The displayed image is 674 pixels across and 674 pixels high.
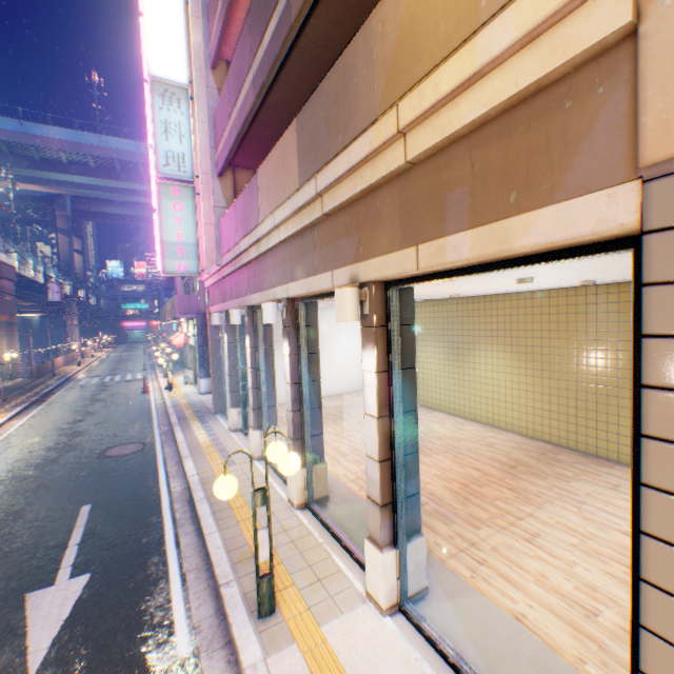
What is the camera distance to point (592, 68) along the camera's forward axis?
2.02 meters

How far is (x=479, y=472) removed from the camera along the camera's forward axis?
807 cm

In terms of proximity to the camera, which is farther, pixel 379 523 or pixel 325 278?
pixel 325 278

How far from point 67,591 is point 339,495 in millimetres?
4710

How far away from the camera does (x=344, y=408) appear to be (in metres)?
14.4

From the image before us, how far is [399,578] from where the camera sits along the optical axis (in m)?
4.38

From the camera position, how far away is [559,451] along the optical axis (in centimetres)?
908

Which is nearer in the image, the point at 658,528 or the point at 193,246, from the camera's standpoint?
the point at 658,528

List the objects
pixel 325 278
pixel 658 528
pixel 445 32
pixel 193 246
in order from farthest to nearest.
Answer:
pixel 193 246 > pixel 325 278 > pixel 445 32 > pixel 658 528

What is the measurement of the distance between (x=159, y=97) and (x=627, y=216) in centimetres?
1519

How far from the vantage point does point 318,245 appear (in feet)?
17.1

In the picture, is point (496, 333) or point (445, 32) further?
point (496, 333)

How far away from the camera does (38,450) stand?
37.3 ft

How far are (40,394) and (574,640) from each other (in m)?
26.3

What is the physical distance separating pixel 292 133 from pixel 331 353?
1230 cm

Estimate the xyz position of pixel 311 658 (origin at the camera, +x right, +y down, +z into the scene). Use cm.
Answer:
(-29, 361, 379)

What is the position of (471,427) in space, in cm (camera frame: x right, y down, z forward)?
(450, 302, 1130)

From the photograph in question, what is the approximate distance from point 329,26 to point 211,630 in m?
9.21

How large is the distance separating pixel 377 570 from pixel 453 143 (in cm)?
492

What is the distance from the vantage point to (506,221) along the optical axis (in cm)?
254

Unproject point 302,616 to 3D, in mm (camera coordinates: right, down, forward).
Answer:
(-438, 3581, 4316)

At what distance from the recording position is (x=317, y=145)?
4.61 meters

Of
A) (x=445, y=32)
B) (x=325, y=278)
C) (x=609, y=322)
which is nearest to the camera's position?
(x=445, y=32)
